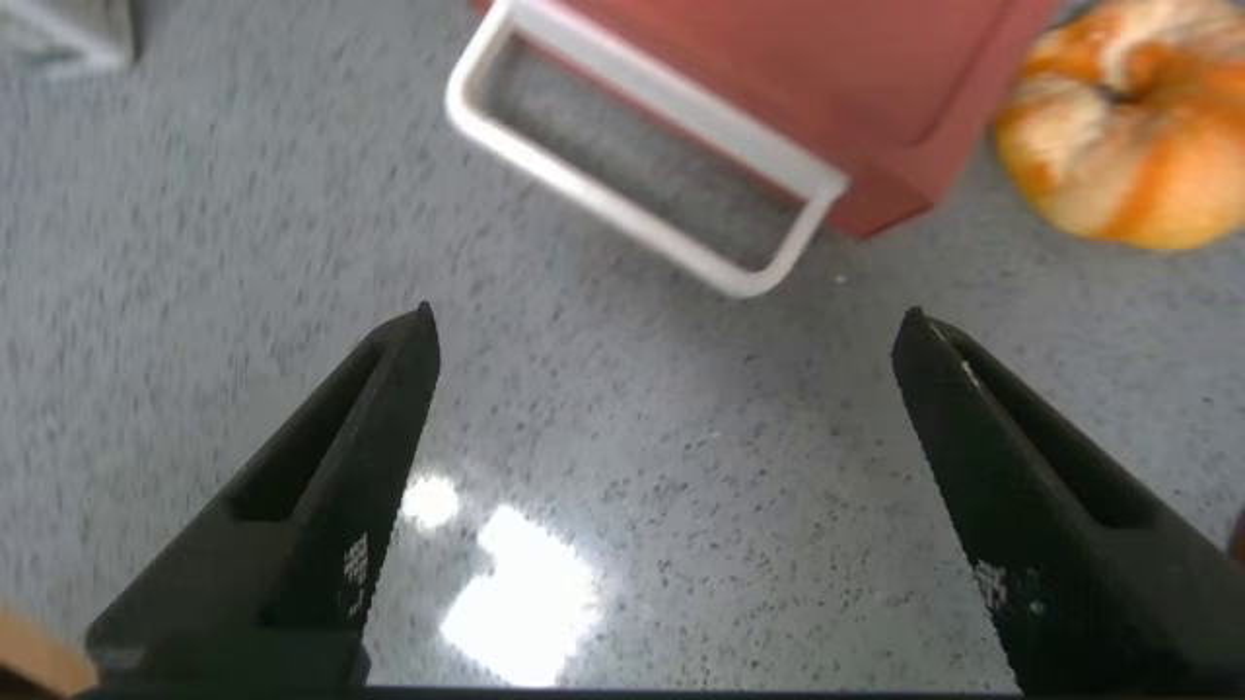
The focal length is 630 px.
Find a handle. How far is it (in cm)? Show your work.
Location: (681, 104)
Endpoints: (469, 42), (805, 247)
Span in pixels = sqrt((805 - 469)**2 + (247 - 42)**2) = 394 px
True span ~ 14.9 cm
Depth = focal length * true span / span in pixels = 630 * 14.9 / 394 = 23.8 cm
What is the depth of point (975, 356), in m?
0.105
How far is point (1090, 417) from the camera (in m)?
0.278
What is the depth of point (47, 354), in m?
0.285
